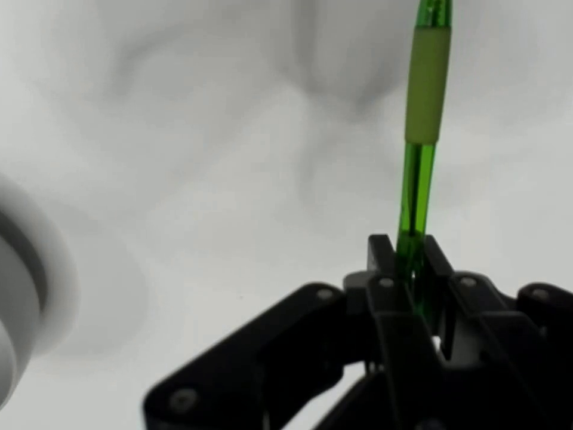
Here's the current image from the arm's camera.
Range to the spot at column 350, row 38? (in cm) Answer in JSON. -> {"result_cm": 23.4}
camera to the spot at column 210, row 190 distance pls
(in cm) Answer in JSON. -> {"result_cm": 28.5}
Which is the more distant of the spot at column 65, row 231 and the spot at column 420, row 111? Answer in JSON. -> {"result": "spot at column 65, row 231"}
Range to the spot at column 363, row 131? (in cm) Answer in JSON. -> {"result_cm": 25.8}
Report the depth value at the spot at column 141, row 143. (in cm) Answer in JSON. -> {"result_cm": 27.4}
Less than 60 cm from the camera: is that where the spot at column 233, row 252 is? Answer in JSON. -> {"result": true}
